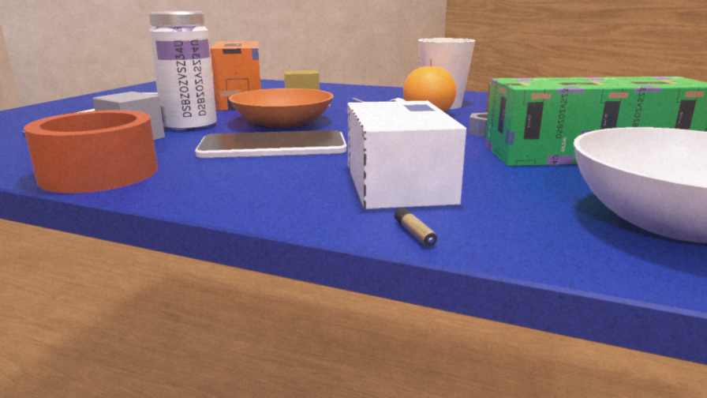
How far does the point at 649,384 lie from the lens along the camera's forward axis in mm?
1195

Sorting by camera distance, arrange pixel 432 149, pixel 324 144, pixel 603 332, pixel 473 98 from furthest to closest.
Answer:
1. pixel 473 98
2. pixel 324 144
3. pixel 432 149
4. pixel 603 332

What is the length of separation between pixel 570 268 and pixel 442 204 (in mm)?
113

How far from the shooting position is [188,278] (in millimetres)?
1661

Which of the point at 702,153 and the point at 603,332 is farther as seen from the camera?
the point at 702,153

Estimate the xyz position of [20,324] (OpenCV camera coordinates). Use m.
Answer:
(-0.938, 0.352, 1.427)

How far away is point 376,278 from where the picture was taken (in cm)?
31.4

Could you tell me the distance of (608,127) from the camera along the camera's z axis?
469 millimetres

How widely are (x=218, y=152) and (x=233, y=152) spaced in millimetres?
15

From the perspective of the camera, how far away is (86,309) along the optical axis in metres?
1.492

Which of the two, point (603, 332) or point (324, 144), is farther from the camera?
point (324, 144)

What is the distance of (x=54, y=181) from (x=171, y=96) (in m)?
0.208

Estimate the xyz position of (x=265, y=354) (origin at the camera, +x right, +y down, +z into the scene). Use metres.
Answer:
(-0.225, 0.399, 1.300)

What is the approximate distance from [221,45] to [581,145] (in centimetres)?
54.4

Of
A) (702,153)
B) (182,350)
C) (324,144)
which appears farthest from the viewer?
(182,350)

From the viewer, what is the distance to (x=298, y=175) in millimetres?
452

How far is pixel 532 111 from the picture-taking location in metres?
0.459

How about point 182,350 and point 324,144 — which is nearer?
point 324,144

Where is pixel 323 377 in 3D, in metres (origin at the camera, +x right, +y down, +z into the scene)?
(-0.073, 0.430, 1.220)

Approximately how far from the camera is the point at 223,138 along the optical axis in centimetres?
54.3

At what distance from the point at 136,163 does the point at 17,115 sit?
39.1cm

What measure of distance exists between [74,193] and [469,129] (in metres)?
0.410

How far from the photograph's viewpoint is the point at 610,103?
0.461 m
